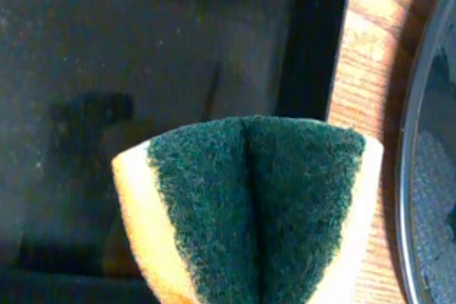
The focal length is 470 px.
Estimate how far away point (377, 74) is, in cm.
22.6
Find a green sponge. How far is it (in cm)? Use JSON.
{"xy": [240, 188], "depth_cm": 8.9}
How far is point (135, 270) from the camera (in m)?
0.191
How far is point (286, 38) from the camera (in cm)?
20.4
